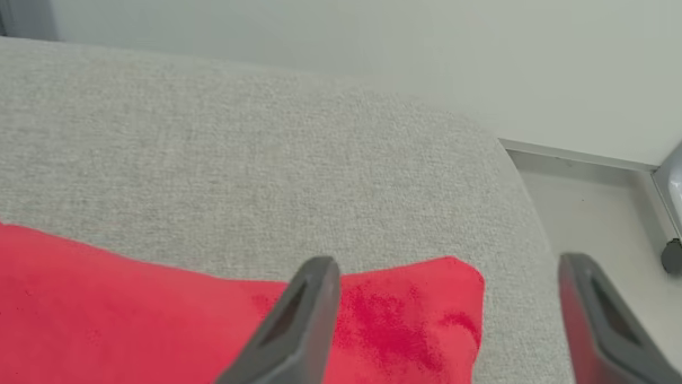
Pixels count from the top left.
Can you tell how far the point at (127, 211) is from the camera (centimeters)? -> 29.6 centimetres.
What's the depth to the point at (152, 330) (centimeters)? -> 19.2 centimetres.
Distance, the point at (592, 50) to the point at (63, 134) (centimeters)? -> 68.9 centimetres.
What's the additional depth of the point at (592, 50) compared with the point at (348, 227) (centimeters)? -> 43.8 centimetres.
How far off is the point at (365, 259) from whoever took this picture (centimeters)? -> 30.9 centimetres.
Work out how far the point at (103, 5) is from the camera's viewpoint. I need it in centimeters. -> 71.9 centimetres.
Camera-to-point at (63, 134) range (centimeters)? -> 32.3 centimetres.
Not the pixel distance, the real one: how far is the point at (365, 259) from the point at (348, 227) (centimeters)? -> 2.3 centimetres.
